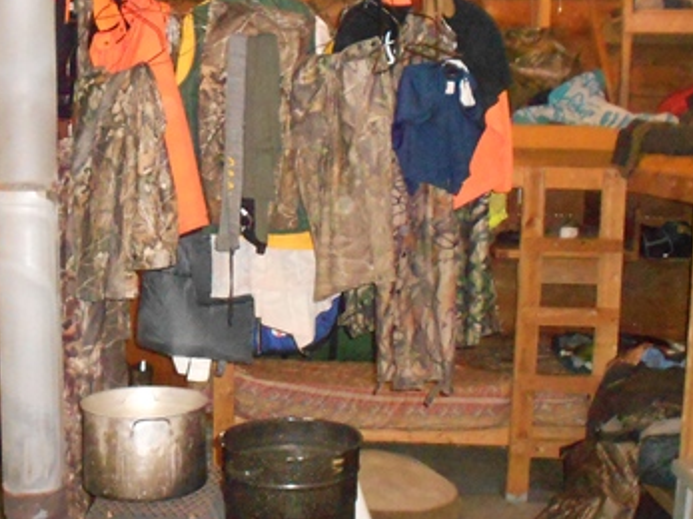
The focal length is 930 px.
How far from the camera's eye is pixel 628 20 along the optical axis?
5.31m

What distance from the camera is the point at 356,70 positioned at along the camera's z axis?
9.41 ft

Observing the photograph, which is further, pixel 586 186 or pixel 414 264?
pixel 586 186

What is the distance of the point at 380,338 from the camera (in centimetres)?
319

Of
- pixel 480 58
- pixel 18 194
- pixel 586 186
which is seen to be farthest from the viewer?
pixel 586 186

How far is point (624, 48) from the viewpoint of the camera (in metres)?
5.40

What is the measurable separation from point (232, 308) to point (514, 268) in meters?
3.75

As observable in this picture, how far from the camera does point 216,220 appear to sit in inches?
114

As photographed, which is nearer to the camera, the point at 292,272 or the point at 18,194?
the point at 18,194

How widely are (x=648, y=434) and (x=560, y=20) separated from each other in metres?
3.77

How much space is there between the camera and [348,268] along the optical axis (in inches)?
113

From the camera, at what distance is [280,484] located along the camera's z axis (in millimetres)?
2390

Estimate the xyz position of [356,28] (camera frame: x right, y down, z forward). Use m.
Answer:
(0.03, -0.72, 2.96)

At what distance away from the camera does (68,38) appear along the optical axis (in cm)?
286

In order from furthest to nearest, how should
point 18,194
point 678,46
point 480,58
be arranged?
point 678,46, point 480,58, point 18,194

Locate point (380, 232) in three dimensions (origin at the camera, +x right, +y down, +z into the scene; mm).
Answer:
(102, -82, 2882)

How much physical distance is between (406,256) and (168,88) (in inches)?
37.9

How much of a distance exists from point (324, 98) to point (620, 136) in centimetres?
224

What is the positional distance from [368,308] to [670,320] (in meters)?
3.30

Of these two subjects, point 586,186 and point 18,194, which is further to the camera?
point 586,186

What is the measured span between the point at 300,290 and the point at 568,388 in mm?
2143

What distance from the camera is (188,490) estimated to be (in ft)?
8.31

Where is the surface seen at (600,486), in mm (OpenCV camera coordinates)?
(1030, 926, 3846)
